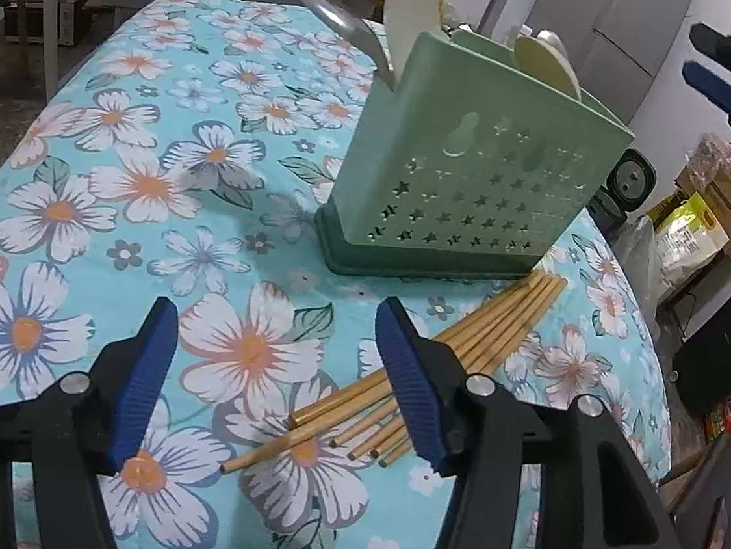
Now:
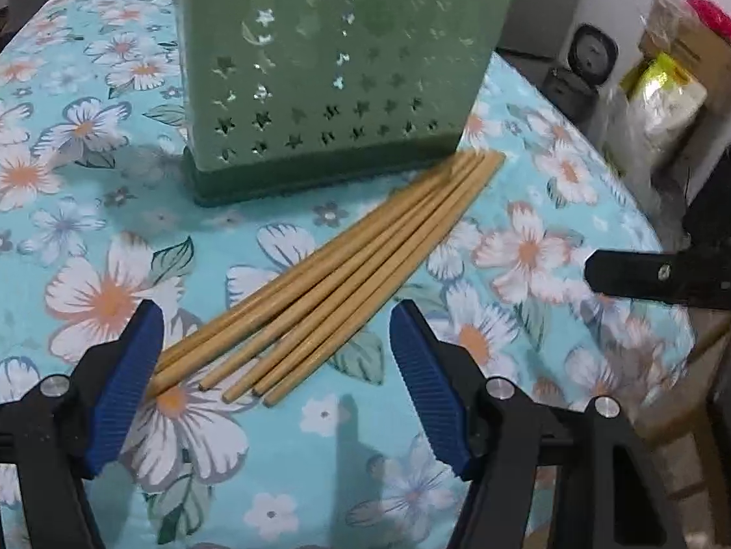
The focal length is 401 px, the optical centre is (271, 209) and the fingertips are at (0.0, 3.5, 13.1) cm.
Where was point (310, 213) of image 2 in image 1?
[424, 303]
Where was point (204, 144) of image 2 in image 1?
[364, 220]
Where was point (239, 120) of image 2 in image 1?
[401, 209]
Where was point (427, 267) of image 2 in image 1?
[504, 368]
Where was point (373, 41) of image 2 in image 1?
[521, 174]
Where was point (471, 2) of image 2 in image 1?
[594, 158]
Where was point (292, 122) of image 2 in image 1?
[436, 222]
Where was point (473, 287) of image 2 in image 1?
[532, 391]
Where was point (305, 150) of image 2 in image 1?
[434, 246]
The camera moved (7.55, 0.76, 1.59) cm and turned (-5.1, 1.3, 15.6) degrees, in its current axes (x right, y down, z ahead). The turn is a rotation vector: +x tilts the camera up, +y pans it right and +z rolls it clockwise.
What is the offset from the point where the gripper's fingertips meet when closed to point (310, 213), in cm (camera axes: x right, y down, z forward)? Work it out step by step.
Same point in image 1: (424, 303)
Lens distortion: too large to triangulate
Depth ≈ 21.3 cm
Right of the camera = (x − centre x) × depth / focal length = (310 − 271) × 21.3 / 401 = 2.1 cm
Down from the camera = (y − centre y) × depth / focal length = (213 − 209) × 21.3 / 401 = 0.2 cm
Offset = (right, down, depth) − fingertips = (2.1, 0.2, 21.3) − (0.0, 3.5, 13.1) = (2.1, -3.3, 8.2) cm
Would closing now pinch that exact spot? no
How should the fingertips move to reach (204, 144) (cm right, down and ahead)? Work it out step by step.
Same point in image 1: (364, 220)
Lens distortion: small
With the camera's turn undone = (364, 220) rotated by (5.1, -1.3, -15.6) degrees = (350, 161)
Disparity in x = 350 − 204 = 146 px
Pixels from centre = 350 − 271 = 79 px
Depth = (focal length × move right − pixels from centre × move ahead) / disparity = (401 × 7.55 − 79 × 1.59) / 146 = (3027.55 − 125.61) / 146 = 2901.94 / 146 = 19.9 cm
Right of the camera = (x − centre x) × depth / focal length = (204 − 271) × 19.9 / 401 = -3.3 cm
Down from the camera = (y − centre y) × depth / focal length = (144 − 209) × 19.9 / 401 = -3.2 cm
Offset = (right, down, depth) − fingertips = (-3.3, -3.2, 19.9) − (0.0, 3.5, 13.1) = (-3.3, -6.7, 6.8) cm
Would closing now pinch that exact spot? no
